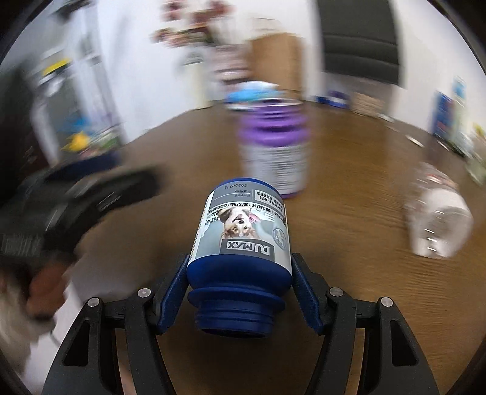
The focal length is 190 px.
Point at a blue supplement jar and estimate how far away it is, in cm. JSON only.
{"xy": [238, 268], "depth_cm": 8.5}
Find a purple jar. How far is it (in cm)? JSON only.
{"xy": [274, 135], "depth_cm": 16.2}
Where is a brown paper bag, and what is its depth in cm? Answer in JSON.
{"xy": [275, 55], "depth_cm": 47.1}
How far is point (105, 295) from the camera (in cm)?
13.9
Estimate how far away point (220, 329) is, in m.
0.074
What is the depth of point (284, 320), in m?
0.114
